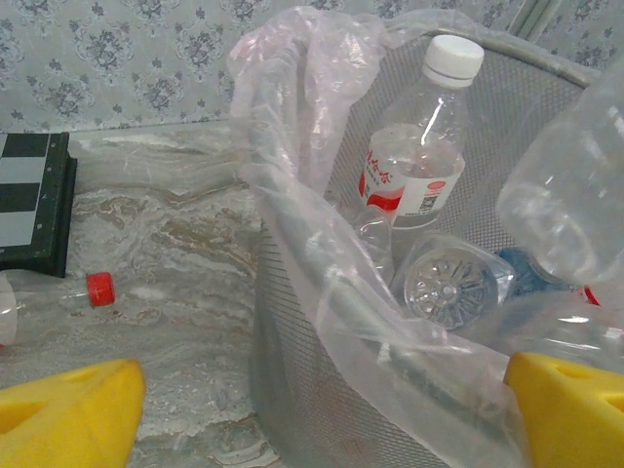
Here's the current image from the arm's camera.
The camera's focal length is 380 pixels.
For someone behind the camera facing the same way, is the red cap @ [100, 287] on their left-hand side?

Yes.

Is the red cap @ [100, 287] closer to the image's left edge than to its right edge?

Yes.

